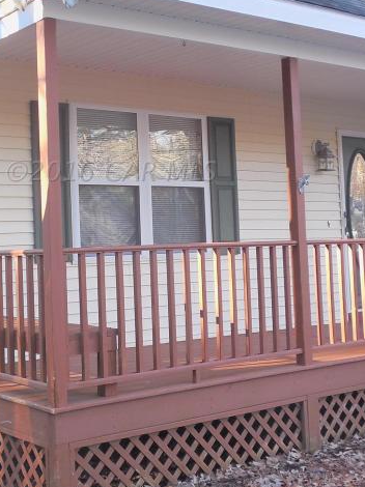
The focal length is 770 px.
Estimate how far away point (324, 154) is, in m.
8.431
